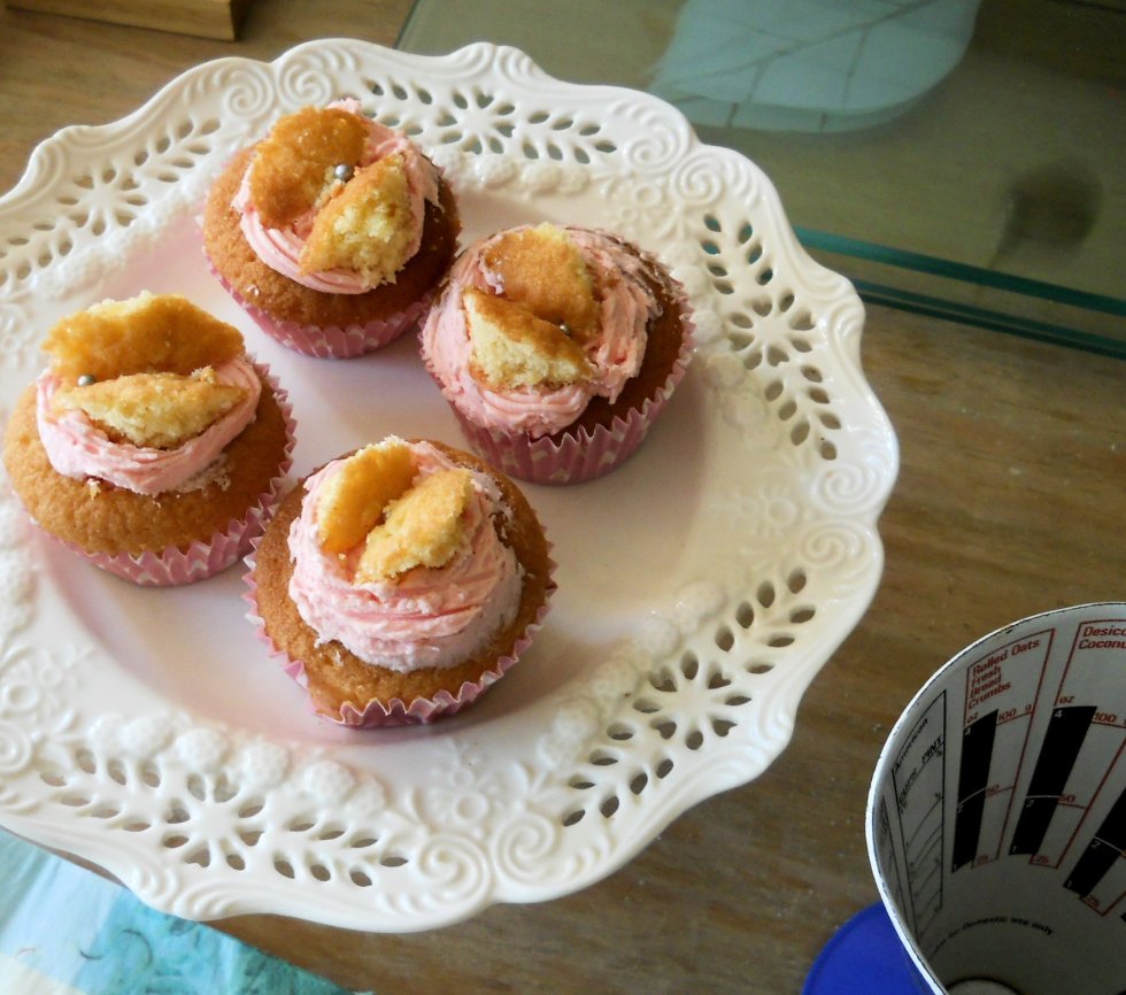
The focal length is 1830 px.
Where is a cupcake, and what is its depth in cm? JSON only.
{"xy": [399, 581], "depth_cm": 39.3}
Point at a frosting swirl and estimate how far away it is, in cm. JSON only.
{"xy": [599, 348], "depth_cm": 43.6}
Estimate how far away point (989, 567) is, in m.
0.480
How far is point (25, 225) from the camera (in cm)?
47.5
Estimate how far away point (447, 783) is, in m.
0.399
